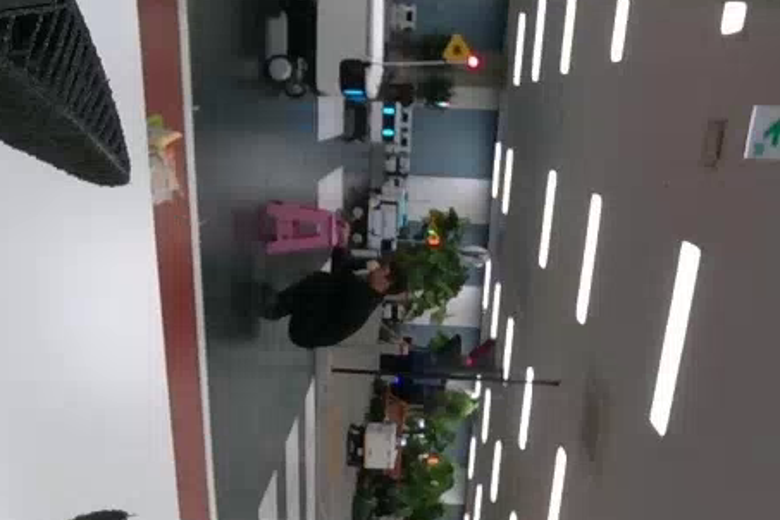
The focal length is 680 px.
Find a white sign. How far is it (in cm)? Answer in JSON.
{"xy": [779, 128], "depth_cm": 286.5}
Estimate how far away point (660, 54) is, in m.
4.89
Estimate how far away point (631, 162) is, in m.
5.54
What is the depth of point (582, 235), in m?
7.02
